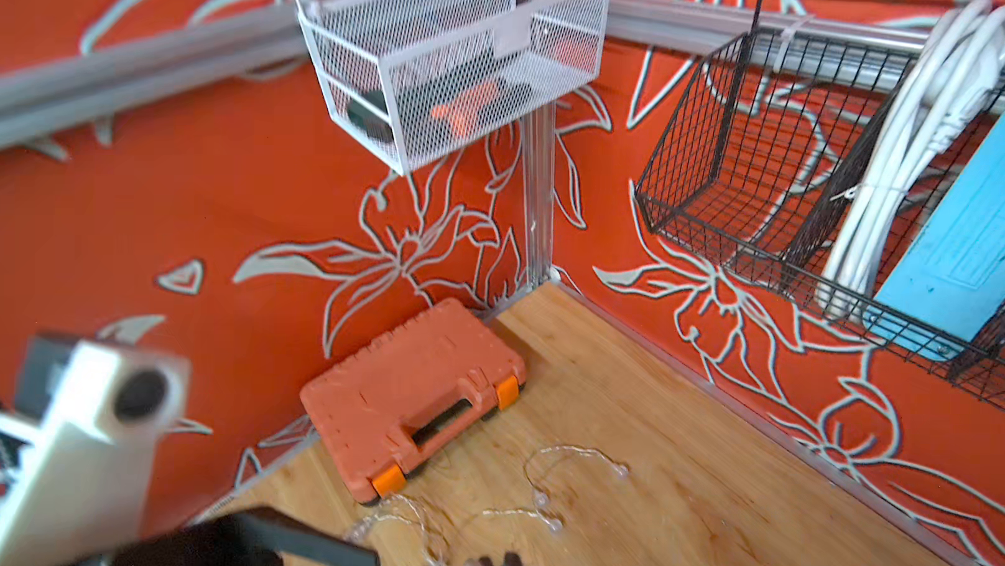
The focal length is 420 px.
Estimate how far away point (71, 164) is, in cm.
33.3
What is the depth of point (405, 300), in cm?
63.7
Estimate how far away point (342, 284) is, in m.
0.55
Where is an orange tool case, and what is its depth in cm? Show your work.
Location: (394, 402)
Edge pixels: (329, 452), (499, 340)
Size in pixels = sqrt((499 - 329)^2 + (452 - 340)^2) = 204 px
True size ≈ 26.0 cm
Distance from the camera = focal length * true size / size in pixels = 420 * 26.0 / 204 = 53.5 cm
